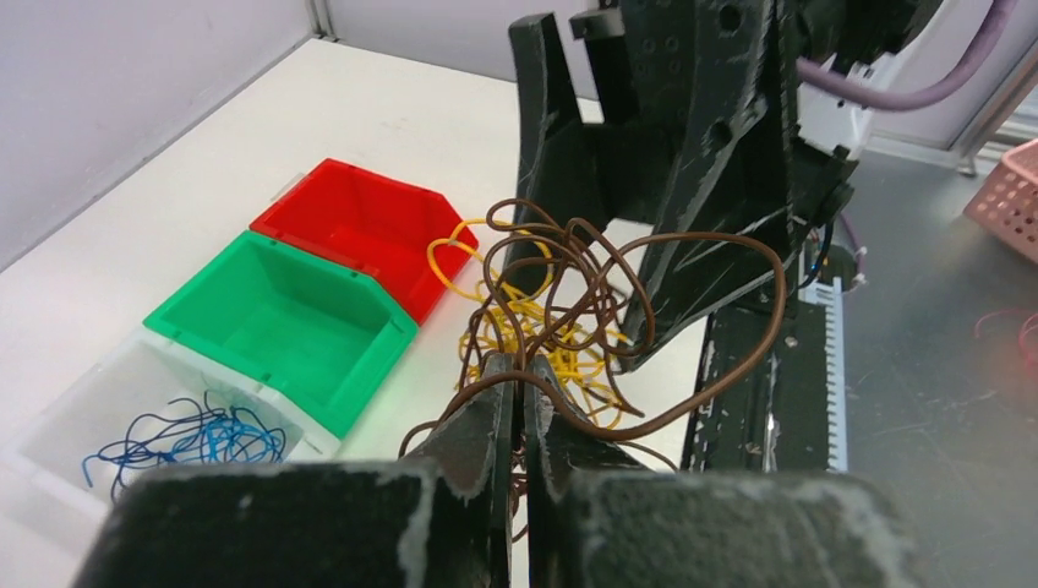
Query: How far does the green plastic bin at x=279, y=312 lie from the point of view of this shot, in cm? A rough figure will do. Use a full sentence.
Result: Seen from the camera, the green plastic bin at x=279, y=312 lies at a depth of 52 centimeters.
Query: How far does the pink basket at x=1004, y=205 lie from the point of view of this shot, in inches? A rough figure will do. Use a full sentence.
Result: The camera is separated from the pink basket at x=1004, y=205 by 24 inches.
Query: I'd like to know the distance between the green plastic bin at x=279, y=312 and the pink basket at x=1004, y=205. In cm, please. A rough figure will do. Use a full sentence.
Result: A string stretched from the green plastic bin at x=279, y=312 to the pink basket at x=1004, y=205 would measure 81 centimeters.
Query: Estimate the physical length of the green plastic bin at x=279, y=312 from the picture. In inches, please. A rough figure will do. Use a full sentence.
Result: Tip to tip, the green plastic bin at x=279, y=312 measures about 7 inches.
